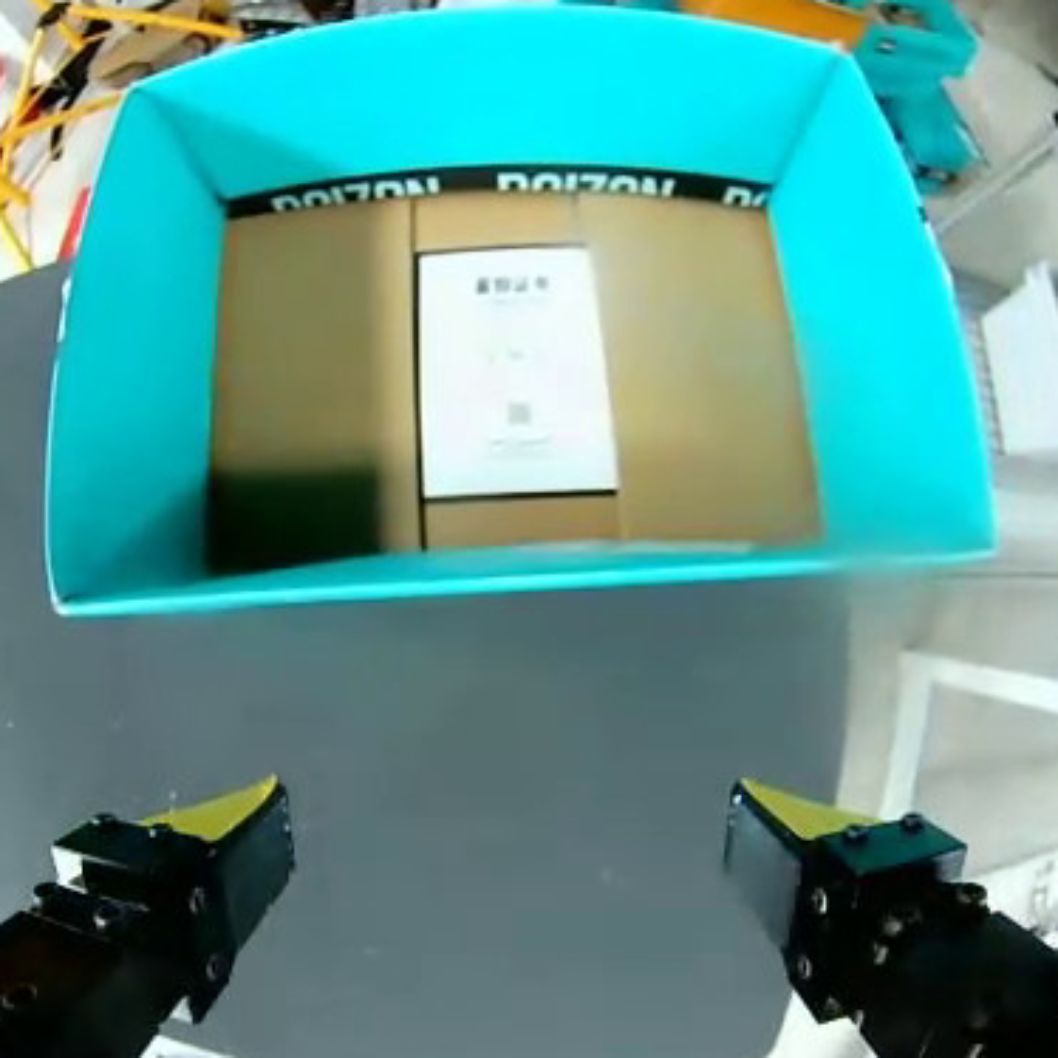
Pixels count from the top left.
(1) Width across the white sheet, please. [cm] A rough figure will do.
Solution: 11
